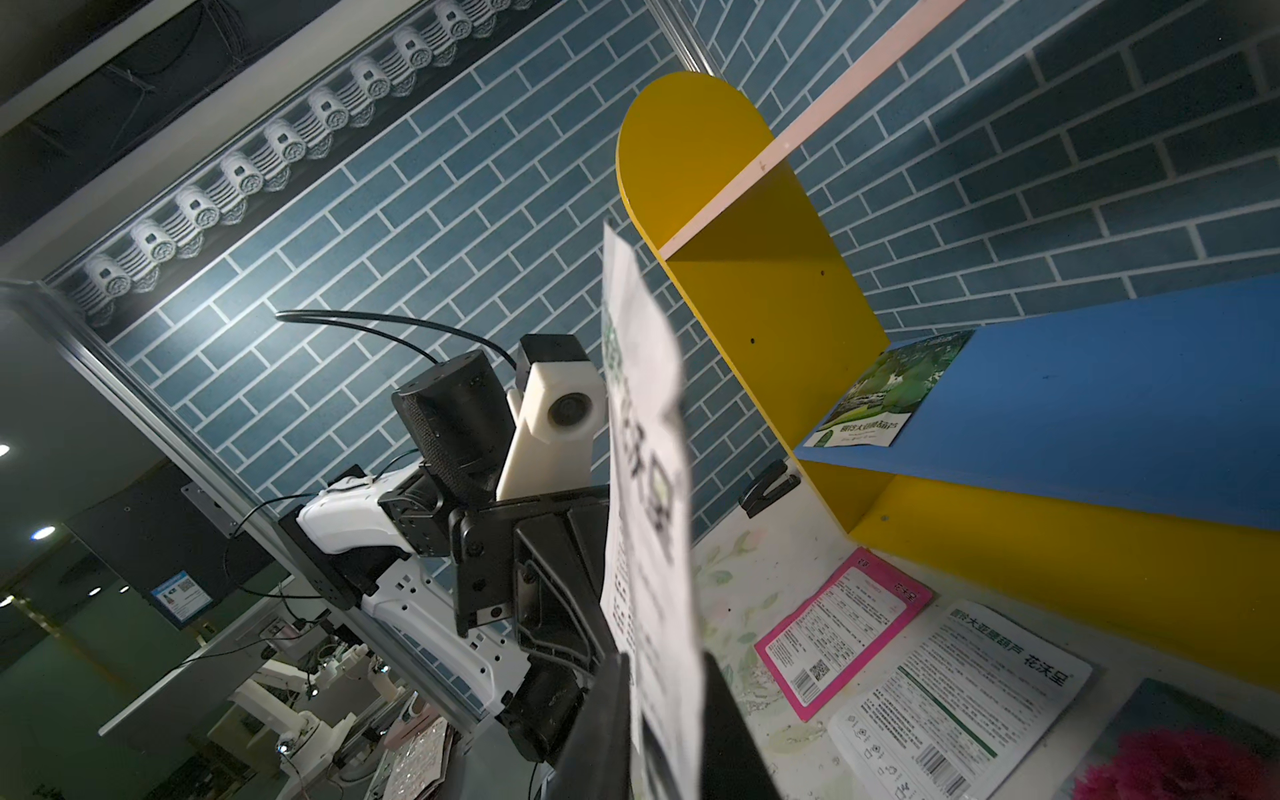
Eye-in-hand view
Quick question, how long is the pink-edged packet?
1. 71.8 centimetres 2. 35.3 centimetres 3. 17.4 centimetres
3
Looking at the pink-edged packet, how wide is it?
1. 26.2 centimetres 2. 9.3 centimetres 3. 15.6 centimetres 4. 5.5 centimetres
2
Which of the blue board and the pink-edged packet is at the greater distance from the camera?
1. the blue board 2. the pink-edged packet
2
